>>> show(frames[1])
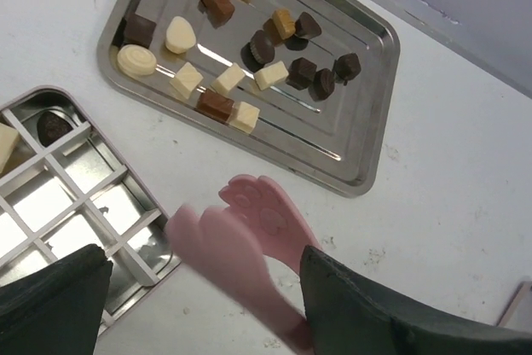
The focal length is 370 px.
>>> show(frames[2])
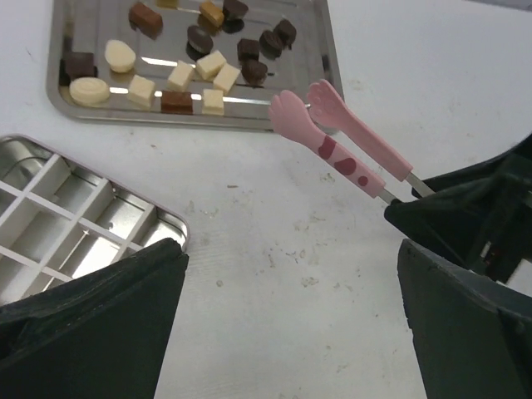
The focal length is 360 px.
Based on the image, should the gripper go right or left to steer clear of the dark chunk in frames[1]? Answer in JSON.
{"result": "right"}
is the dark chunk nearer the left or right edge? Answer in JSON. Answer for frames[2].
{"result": "left"}
